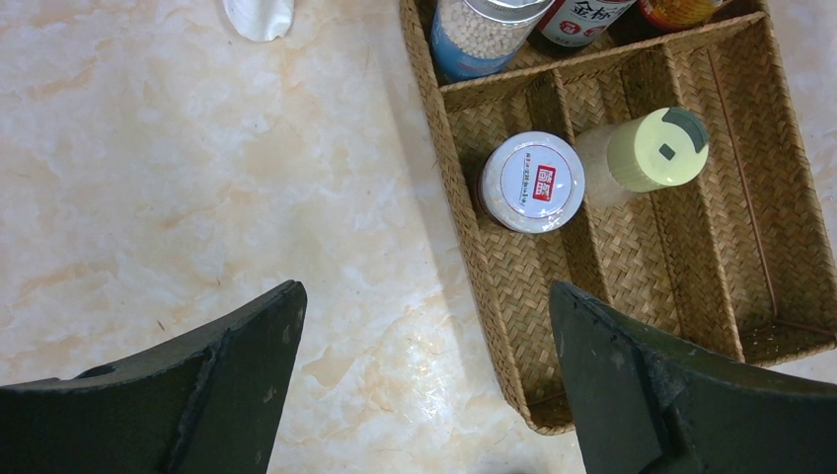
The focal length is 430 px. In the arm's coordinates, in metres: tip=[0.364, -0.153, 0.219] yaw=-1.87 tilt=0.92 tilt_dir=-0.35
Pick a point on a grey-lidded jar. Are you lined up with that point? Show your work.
Grey-lidded jar: at (481, 27)
Going straight down, the gripper lands at: (407, 272)
Error right in the picture ≈ 0.033 m
Error up in the picture ≈ 0.134 m
Picture right, in the arm's axes = (cos(yaw), sin(yaw)) = (cos(-1.87), sin(-1.87)) = (-0.295, -0.956)
Picture up, in the arm's axes = (-sin(yaw), cos(yaw)) = (0.956, -0.295)
Move = error right × picture right + error up × picture up = 0.033 × (-0.295, -0.956) + 0.134 × (0.956, -0.295) = (0.118, -0.071) m
New position = tip + move = (0.364, -0.153) + (0.118, -0.071) = (0.482, -0.224) m
Length of the move = √(0.118² + (-0.071)²) = 0.138 m
Lined up (within 0.02 m)? 0.138 ≥ 0.02, so no
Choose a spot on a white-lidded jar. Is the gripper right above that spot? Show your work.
White-lidded jar: at (530, 182)
Going straight down, the gripper lands at: (407, 272)
Error right in the picture ≈ 0.070 m
Error up in the picture ≈ 0.058 m
Picture right, in the arm's axes = (cos(yaw), sin(yaw)) = (cos(-1.87), sin(-1.87)) = (-0.295, -0.956)
Picture up, in the arm's axes = (-sin(yaw), cos(yaw)) = (0.956, -0.295)
Move = error right × picture right + error up × picture up = 0.070 × (-0.295, -0.956) + 0.058 × (0.956, -0.295) = (0.035, -0.084) m
New position = tip + move = (0.364, -0.153) + (0.035, -0.084) = (0.399, -0.237) m
Length of the move = √(0.035² + (-0.084)²) = 0.091 m
Lined up (within 0.02 m)? 0.091 ≥ 0.02, so no
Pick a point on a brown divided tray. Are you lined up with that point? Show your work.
Brown divided tray: at (705, 259)
Going straight down, the gripper lands at: (407, 272)
Error right in the picture ≈ 0.222 m
Error up in the picture ≈ 0.013 m
Picture right, in the arm's axes = (cos(yaw), sin(yaw)) = (cos(-1.87), sin(-1.87)) = (-0.295, -0.956)
Picture up, in the arm's axes = (-sin(yaw), cos(yaw)) = (0.956, -0.295)
Move = error right × picture right + error up × picture up = 0.222 × (-0.295, -0.956) + 0.013 × (0.956, -0.295) = (-0.053, -0.216) m
New position = tip + move = (0.364, -0.153) + (-0.053, -0.216) = (0.311, -0.369) m
Length of the move = √((-0.053)² + (-0.216)²) = 0.222 m
Lined up (within 0.02 m)? 0.222 ≥ 0.02, so no
